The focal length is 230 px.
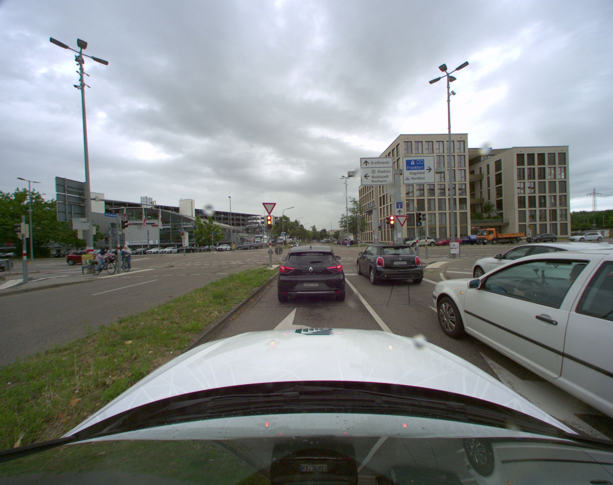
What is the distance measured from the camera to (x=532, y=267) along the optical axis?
2469mm

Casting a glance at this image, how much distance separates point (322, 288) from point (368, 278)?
436 centimetres

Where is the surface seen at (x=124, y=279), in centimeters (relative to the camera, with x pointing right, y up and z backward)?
(-875, -179, -1076)

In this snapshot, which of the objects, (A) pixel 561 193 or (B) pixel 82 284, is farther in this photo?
(A) pixel 561 193

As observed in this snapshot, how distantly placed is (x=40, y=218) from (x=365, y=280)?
5971cm

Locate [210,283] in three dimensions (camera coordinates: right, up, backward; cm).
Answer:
(-369, -154, -846)

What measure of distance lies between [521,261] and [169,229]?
6974 cm

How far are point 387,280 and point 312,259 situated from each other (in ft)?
14.0

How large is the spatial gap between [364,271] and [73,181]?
2018cm

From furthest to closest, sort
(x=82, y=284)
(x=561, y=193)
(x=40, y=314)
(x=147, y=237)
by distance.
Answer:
(x=561, y=193) → (x=147, y=237) → (x=82, y=284) → (x=40, y=314)

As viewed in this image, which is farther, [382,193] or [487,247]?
[382,193]

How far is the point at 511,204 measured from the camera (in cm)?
5851

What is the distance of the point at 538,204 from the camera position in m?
57.4

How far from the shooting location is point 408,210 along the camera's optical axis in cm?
5626

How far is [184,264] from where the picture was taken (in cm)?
1846

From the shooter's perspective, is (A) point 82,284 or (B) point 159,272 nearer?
(A) point 82,284

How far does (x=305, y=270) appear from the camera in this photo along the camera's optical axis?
5476mm

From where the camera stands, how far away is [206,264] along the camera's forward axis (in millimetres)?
18851

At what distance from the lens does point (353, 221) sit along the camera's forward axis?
56715mm

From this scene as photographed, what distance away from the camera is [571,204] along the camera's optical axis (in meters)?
57.8

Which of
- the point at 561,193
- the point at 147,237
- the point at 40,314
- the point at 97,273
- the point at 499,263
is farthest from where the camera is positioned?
the point at 561,193

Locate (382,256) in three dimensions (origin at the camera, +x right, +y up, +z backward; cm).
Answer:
(241, -50, -775)

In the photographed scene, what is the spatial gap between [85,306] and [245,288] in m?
3.99
